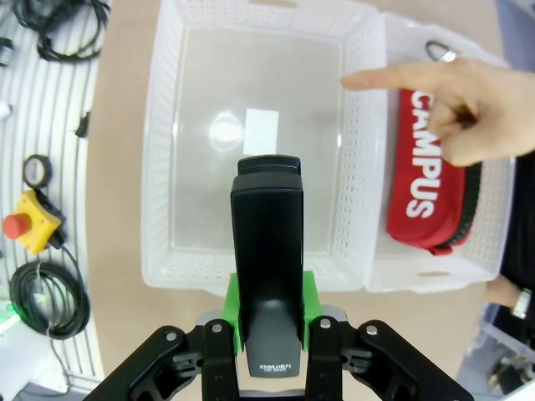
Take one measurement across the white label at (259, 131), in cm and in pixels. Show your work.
Real span ~ 3.5 cm
Edge pixels: (245, 131), (277, 133)
Apparent span = sqrt((277 - 245)**2 + (133 - 131)**2) = 32 px
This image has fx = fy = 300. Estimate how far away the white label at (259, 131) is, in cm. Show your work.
Depth = focal length * real span / apparent span = 300 * 3.5 / 32 = 32.8 cm
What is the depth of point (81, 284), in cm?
43.9
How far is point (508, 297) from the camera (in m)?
0.453
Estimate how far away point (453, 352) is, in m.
0.414
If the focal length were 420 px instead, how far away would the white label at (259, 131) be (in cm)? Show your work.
Depth = focal length * real span / apparent span = 420 * 3.5 / 32 = 45.9 cm
